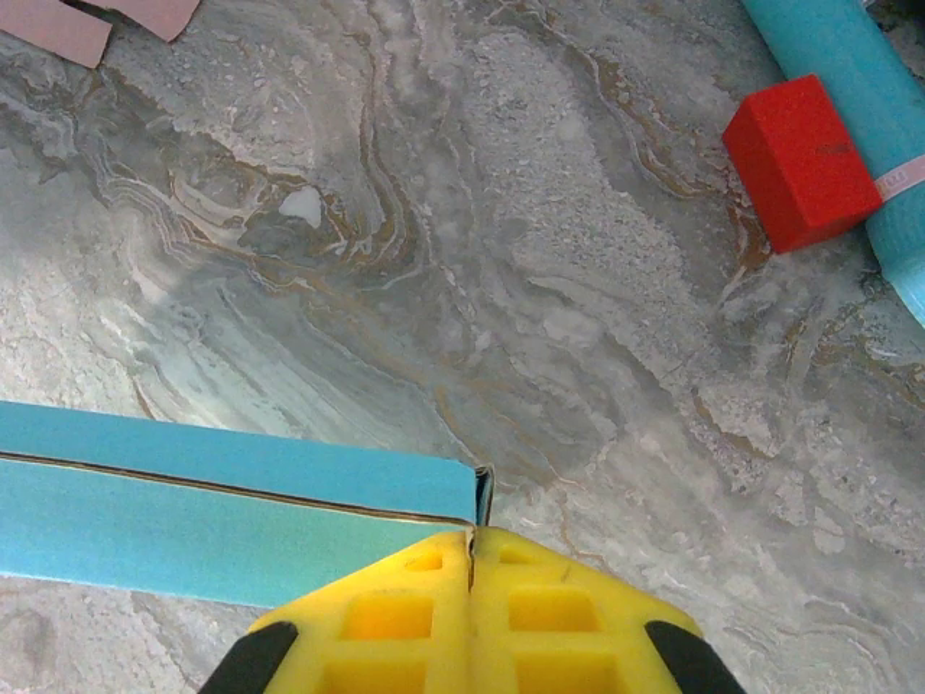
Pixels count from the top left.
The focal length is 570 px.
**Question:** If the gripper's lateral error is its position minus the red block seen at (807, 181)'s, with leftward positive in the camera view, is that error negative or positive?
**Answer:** positive

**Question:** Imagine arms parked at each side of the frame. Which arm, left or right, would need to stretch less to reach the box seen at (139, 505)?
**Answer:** left

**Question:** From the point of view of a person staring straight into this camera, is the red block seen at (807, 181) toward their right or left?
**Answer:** left

